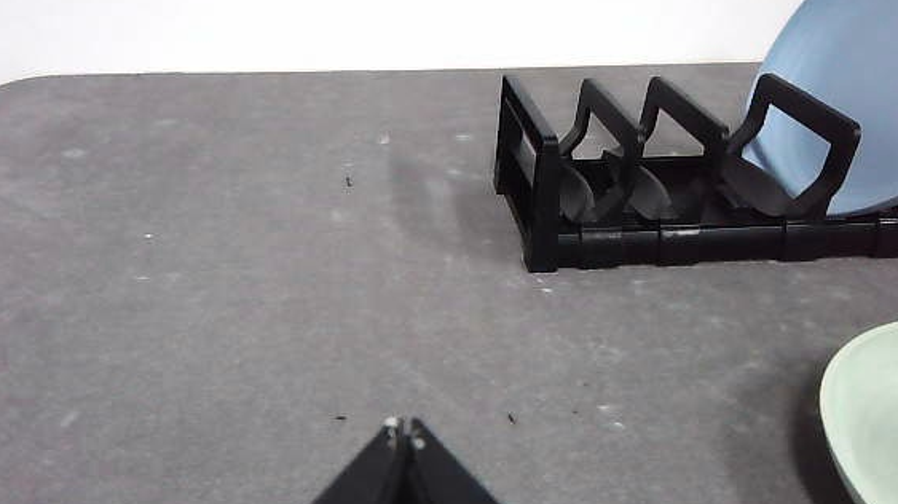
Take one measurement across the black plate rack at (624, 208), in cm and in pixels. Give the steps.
Real size ~ 20.4 cm
Edges: (495, 174), (847, 171)
Apparent size = sqrt((847 - 495)**2 + (174 - 171)**2) = 352 px
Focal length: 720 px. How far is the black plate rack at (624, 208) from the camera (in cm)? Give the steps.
Distance from the camera = focal length * real size / apparent size = 720 * 20.4 / 352 = 41.7 cm
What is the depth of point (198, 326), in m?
0.36
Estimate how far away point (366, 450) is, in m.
0.12
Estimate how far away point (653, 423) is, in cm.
30.5
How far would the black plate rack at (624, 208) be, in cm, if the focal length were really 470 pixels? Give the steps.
Distance from the camera = focal length * real size / apparent size = 470 * 20.4 / 352 = 27.2 cm
